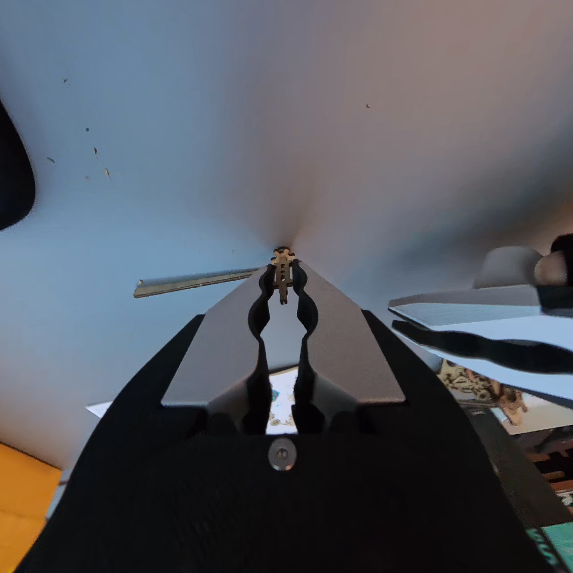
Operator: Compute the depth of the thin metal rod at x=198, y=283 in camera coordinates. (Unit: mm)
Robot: 169 mm
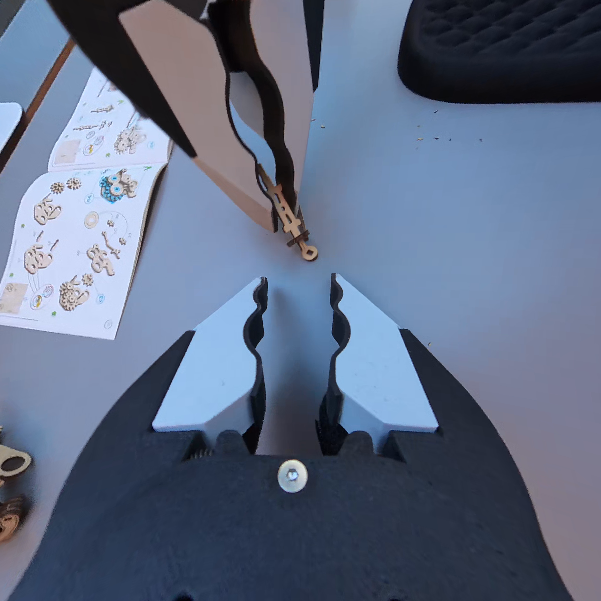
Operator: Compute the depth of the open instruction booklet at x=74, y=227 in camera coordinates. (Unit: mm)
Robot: 213 mm
